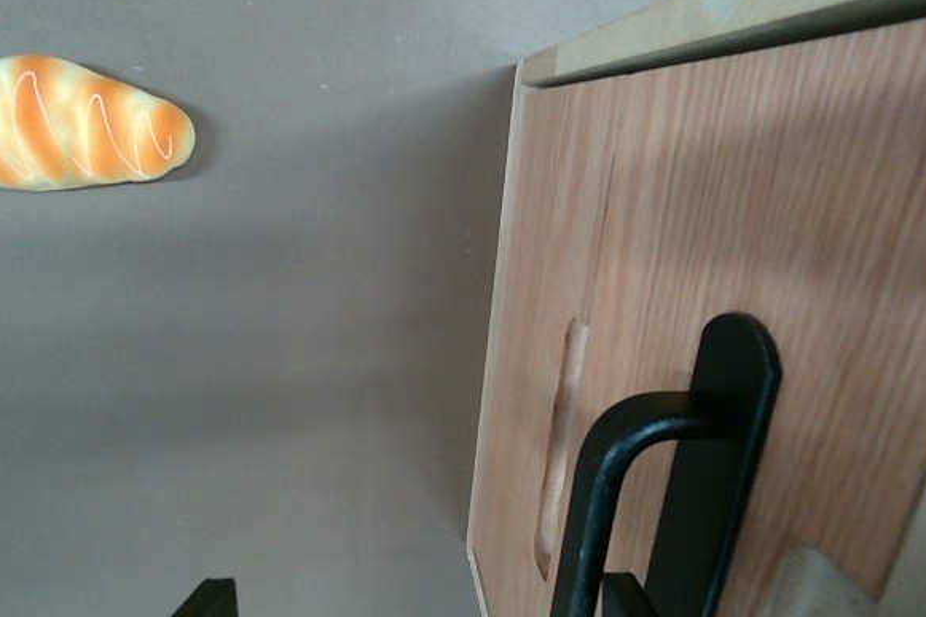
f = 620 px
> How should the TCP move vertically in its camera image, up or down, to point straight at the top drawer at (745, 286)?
up
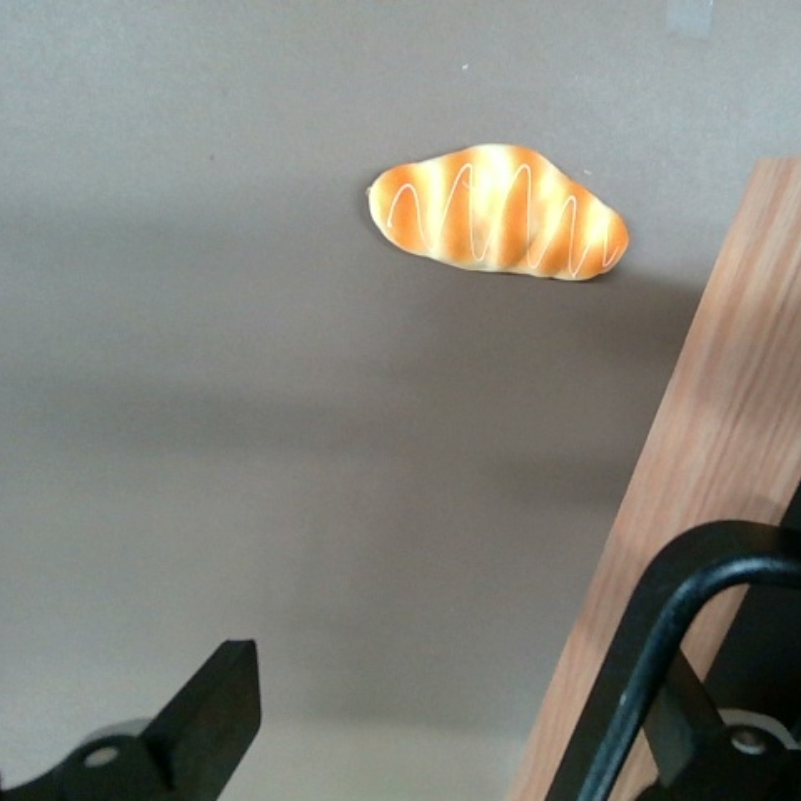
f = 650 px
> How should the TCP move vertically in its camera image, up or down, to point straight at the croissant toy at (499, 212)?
up
